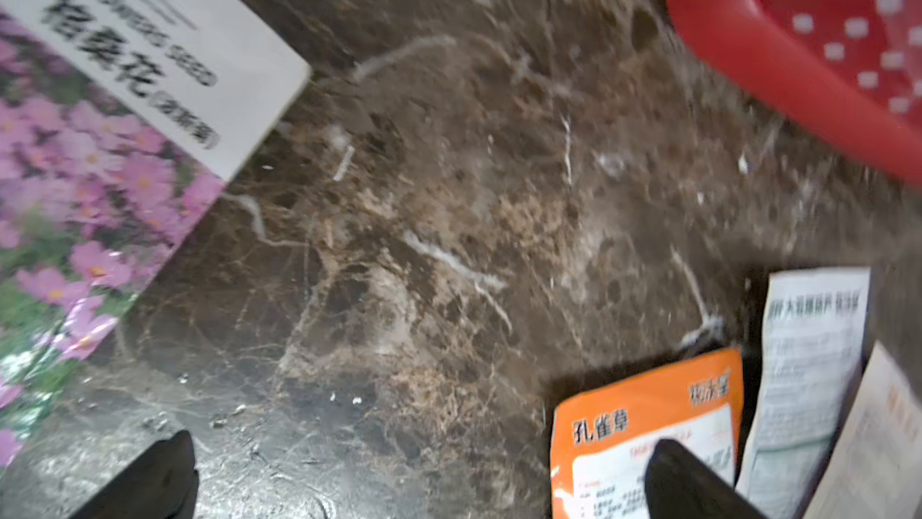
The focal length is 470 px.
Prompt: The orange-back packet at pixel x=679, y=401 left of the gripper?
Response: no

Prompt: Check whether the end effector's approach axis comes within 50 mm of the pink shop-drawing seed packet at pixel x=19, y=86.
Response: no

Prompt: The orange-back packet at pixel x=679, y=401 — how far ahead of the fingertips along the approach axis, in mm?
Response: 89 mm

Prompt: Please estimate how far the pink shop-drawing seed packet at pixel x=19, y=86 lies ahead of the gripper tips along its pointing axis. In mm, please.
Response: 61 mm

